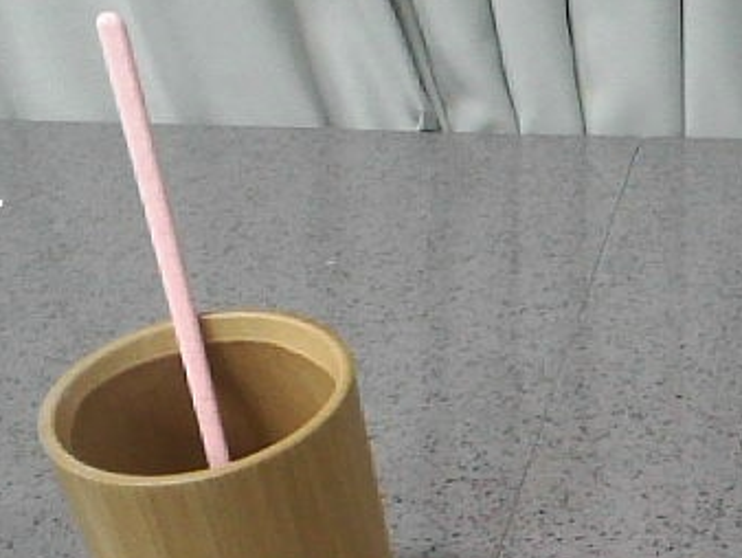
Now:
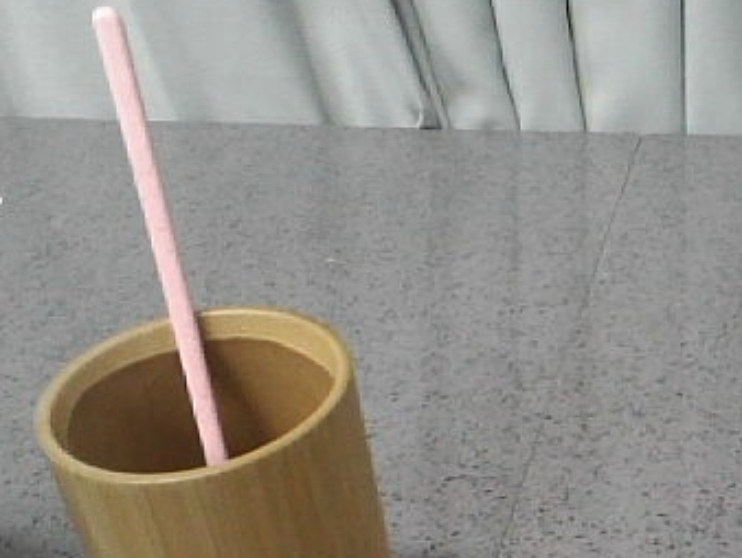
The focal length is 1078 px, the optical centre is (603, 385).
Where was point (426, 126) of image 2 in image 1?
[427, 129]
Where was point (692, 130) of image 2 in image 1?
[691, 133]
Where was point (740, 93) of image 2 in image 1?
[740, 96]
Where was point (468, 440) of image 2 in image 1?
[468, 442]
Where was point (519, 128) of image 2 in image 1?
[519, 131]
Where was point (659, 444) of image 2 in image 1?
[659, 446]
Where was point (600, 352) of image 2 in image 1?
[599, 354]
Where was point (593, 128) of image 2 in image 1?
[593, 131]
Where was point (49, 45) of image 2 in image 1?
[50, 48]
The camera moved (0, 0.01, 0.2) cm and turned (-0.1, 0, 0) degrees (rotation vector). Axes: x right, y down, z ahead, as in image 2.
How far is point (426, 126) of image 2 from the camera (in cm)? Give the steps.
Same point in image 1: (427, 129)
Lens distortion: small
Corrected for the turn = (427, 129) rotated by (0.1, 0, 0) degrees = (427, 127)
Disparity in x = 427 - 426 = 1 px, too small to triangulate
Estimated depth: about 78.5 cm
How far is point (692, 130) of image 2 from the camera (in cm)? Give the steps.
Same point in image 1: (691, 133)
Lens distortion: small
Corrected for the turn = (691, 133) rotated by (0.1, 0, 0) degrees = (691, 131)
Disparity in x = 691 - 692 = -1 px, too small to triangulate
Estimated depth: about 75.9 cm
